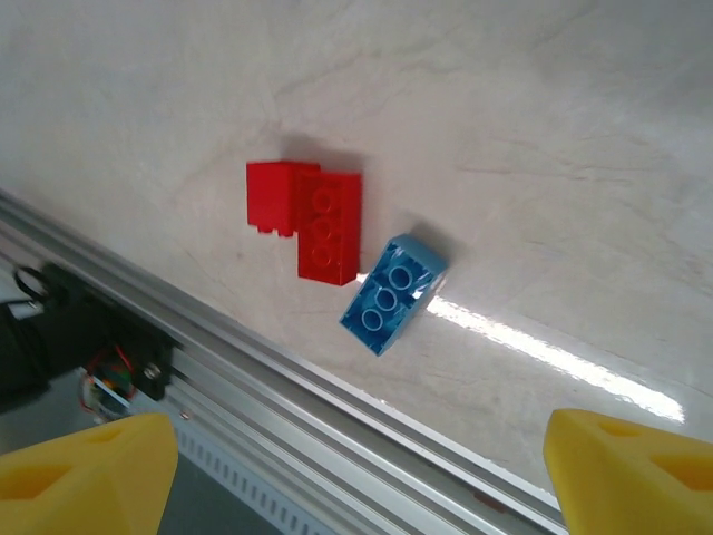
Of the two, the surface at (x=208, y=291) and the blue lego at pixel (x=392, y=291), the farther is the surface at (x=208, y=291).
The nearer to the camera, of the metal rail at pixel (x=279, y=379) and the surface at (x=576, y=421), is the surface at (x=576, y=421).
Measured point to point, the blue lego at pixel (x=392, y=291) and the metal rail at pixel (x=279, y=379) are 14.1 cm apart.
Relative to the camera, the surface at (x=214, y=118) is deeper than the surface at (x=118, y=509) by 23.0 cm.
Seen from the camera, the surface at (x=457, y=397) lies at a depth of 25.9 cm.
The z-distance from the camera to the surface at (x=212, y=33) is 28.7 cm.
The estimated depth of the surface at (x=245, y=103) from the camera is 28.6 cm.
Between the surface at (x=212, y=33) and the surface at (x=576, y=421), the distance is 30.7 cm.
